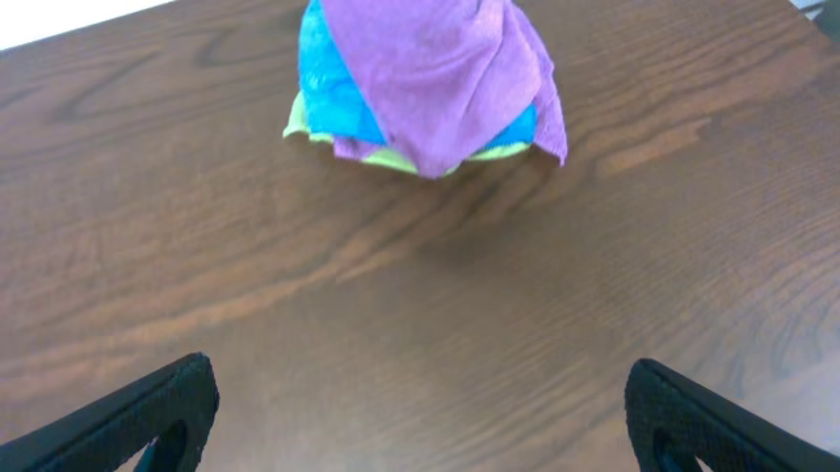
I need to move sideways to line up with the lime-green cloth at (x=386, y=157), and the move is 0.026 metres left.
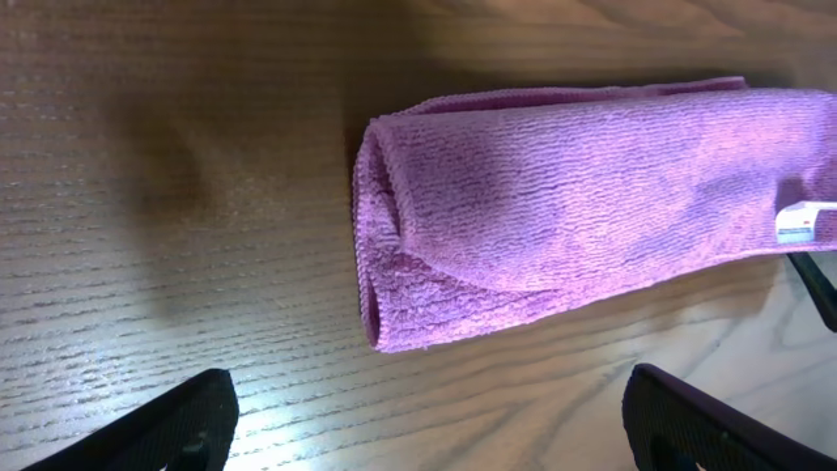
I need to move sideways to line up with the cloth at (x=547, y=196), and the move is 0.045 metres right.
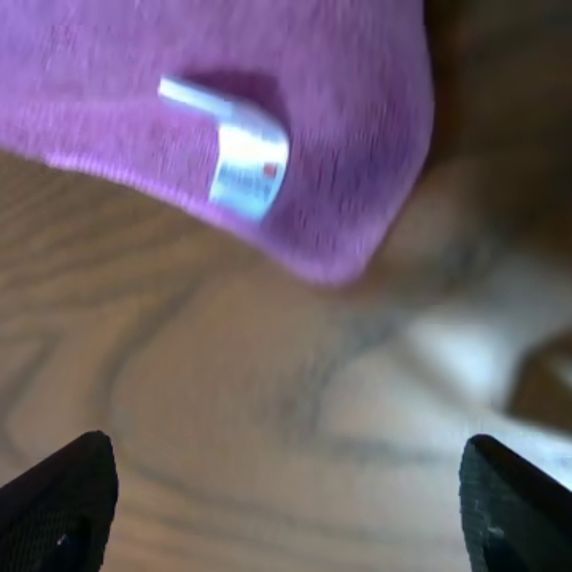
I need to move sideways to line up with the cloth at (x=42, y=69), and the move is 0.065 metres left.
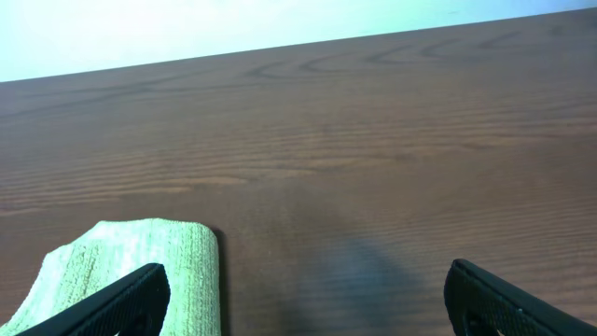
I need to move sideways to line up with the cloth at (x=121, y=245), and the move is 0.139 metres left.
